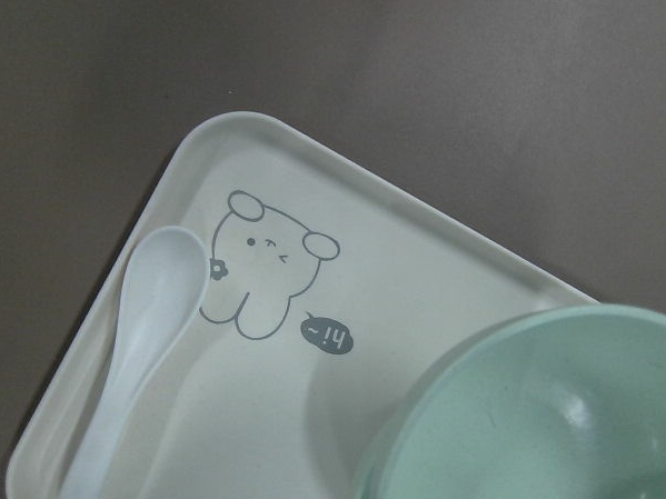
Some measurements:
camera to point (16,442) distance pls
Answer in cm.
24.0
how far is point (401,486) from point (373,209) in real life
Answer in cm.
13.0
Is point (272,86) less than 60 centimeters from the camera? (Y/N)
Y
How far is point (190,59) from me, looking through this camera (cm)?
24.6
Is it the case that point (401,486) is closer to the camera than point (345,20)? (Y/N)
Y
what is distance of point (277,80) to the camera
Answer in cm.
25.2
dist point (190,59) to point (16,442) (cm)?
19.8
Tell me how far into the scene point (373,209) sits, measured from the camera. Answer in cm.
26.0
